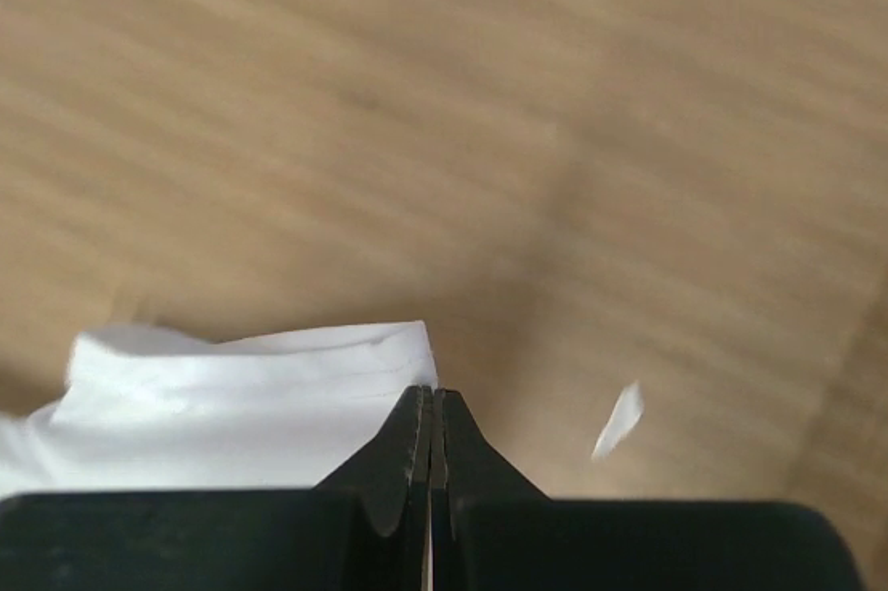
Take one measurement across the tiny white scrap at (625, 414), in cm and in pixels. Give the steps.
Actual size ≈ 2.8 cm
Edge pixels: (604, 457), (639, 389)
Size in the image = sqrt((639 - 604)^2 + (457 - 389)^2) = 76 px
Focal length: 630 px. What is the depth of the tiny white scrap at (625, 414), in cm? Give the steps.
Distance = focal length * actual size / size in the image = 630 * 2.8 / 76 = 23.2 cm
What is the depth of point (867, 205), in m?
0.217
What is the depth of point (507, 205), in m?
0.228
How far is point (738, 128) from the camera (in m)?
0.219
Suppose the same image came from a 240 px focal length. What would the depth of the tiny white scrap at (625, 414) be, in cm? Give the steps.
Distance = focal length * actual size / size in the image = 240 * 2.8 / 76 = 8.8 cm
